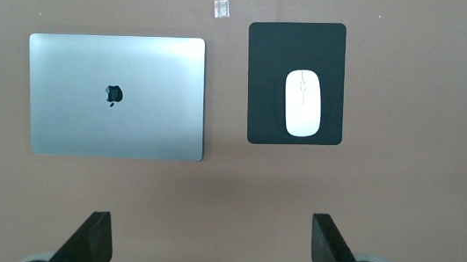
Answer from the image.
**find the forward offset of the white mouse at (302, 82) from the fingertips along the approach axis
Answer in inches. Return JSON.**
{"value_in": 16.2}

**To get the white mouse at (302, 82) straight ahead of the gripper, up or down in its camera view? Return JSON.**
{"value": "up"}

**how much do we shift the wrist sideways to center the fingers on the white mouse at (302, 82)
Answer in inches. Return JSON. Count right as positive.**
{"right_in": 4.9}

